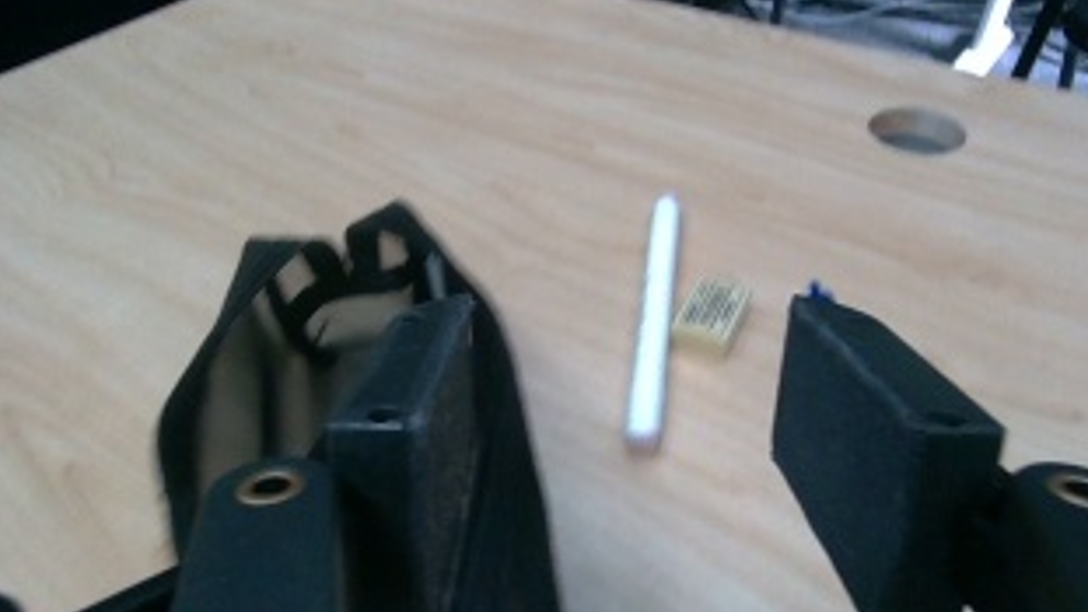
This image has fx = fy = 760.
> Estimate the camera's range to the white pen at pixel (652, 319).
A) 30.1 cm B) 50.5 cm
A) 30.1 cm
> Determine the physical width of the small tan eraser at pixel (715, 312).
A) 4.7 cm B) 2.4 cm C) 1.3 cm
B) 2.4 cm
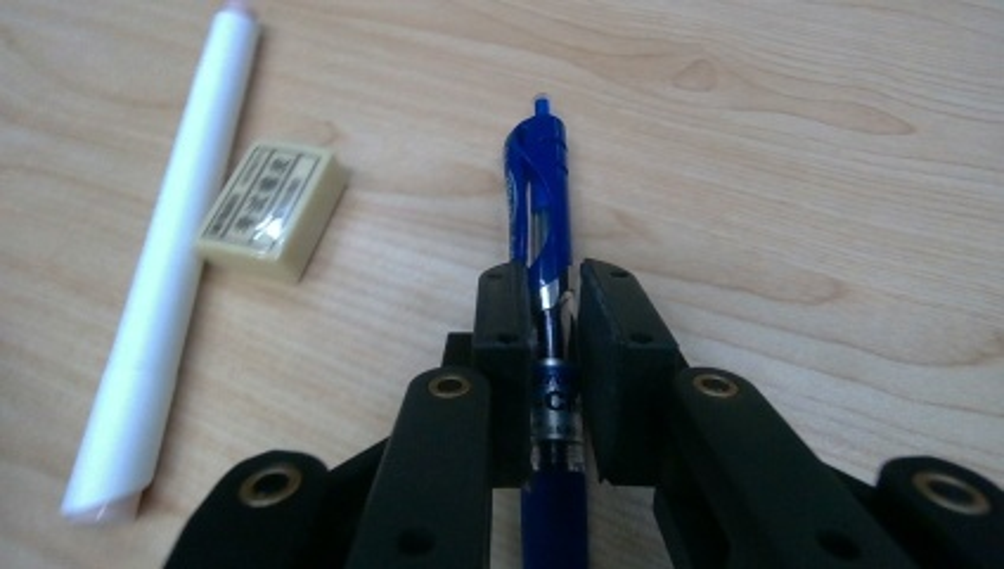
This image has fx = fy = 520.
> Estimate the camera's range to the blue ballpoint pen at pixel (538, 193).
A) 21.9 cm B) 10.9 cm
B) 10.9 cm
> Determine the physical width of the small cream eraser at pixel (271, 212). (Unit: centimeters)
2.5 cm
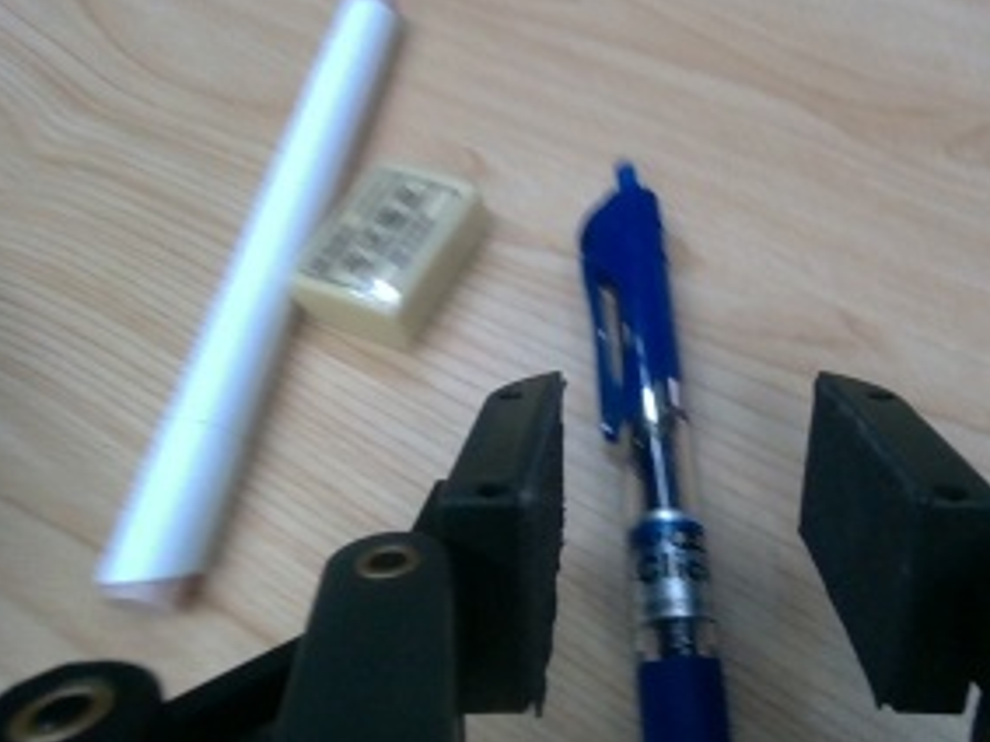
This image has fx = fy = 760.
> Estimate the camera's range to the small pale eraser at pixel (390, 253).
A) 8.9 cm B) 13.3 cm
B) 13.3 cm
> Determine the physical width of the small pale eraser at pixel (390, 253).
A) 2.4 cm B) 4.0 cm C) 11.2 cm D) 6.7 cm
A) 2.4 cm
